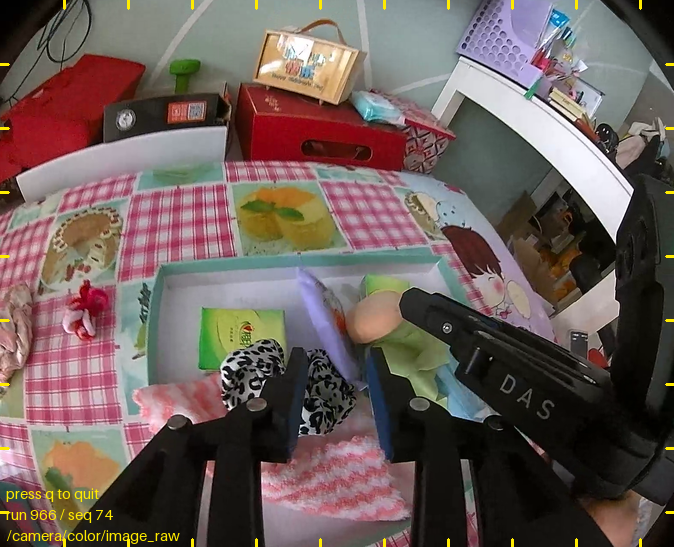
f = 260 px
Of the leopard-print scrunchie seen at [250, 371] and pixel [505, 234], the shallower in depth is the leopard-print scrunchie seen at [250, 371].
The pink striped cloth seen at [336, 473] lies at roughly 5.5 in from the camera.
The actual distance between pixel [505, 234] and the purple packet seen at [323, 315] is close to 65.5 in.
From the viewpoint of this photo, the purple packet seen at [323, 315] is 6.7 in away.
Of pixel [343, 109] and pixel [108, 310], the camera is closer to pixel [108, 310].
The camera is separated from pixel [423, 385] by 7.2 in.
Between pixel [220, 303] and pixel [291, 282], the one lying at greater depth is pixel [291, 282].
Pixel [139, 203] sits 9.1 in from the camera.
